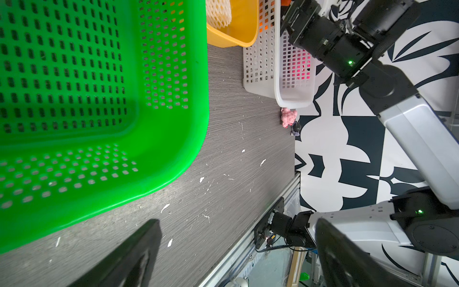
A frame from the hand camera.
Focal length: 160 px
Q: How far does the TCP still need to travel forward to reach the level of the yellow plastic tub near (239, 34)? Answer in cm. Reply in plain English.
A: For the fingertips to be even with the yellow plastic tub near (239, 34), the arm must advance 28.1 centimeters.
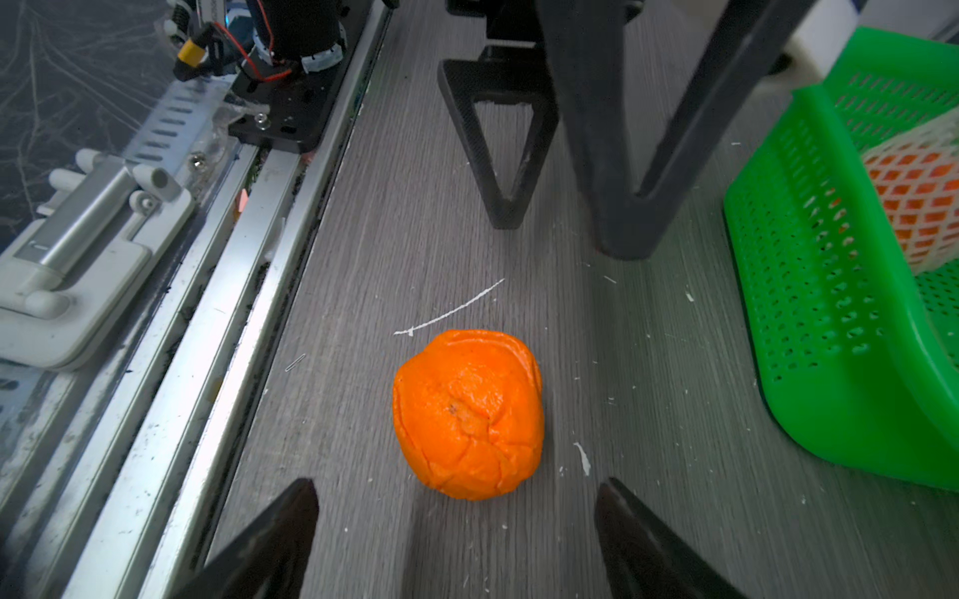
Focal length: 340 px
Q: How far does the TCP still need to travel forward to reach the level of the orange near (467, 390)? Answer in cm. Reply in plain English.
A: For the fingertips to be even with the orange near (467, 390), the arm must advance 4.1 centimeters.
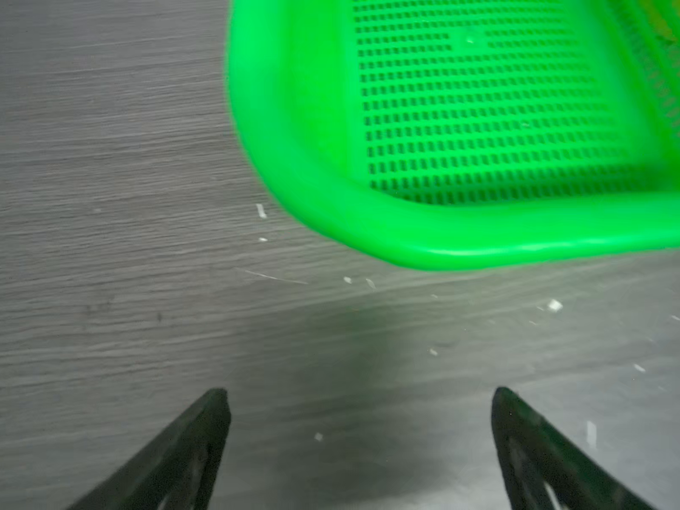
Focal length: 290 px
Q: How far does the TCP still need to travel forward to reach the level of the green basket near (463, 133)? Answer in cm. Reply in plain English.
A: For the fingertips to be even with the green basket near (463, 133), the arm must advance 13.3 centimeters.
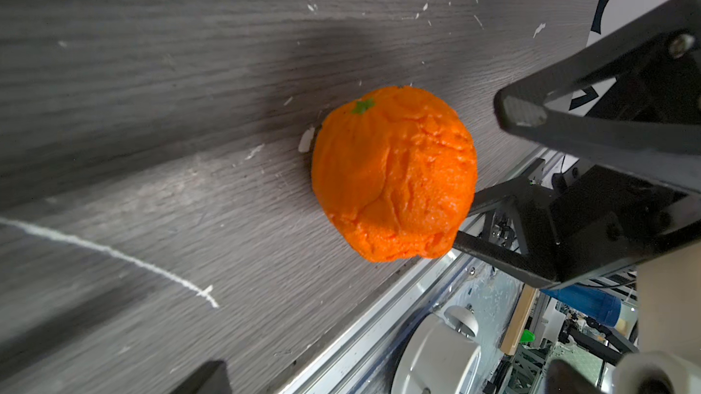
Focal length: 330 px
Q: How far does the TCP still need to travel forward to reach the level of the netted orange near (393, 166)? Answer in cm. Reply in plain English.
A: For the fingertips to be even with the netted orange near (393, 166), the arm must advance 4.3 centimeters.
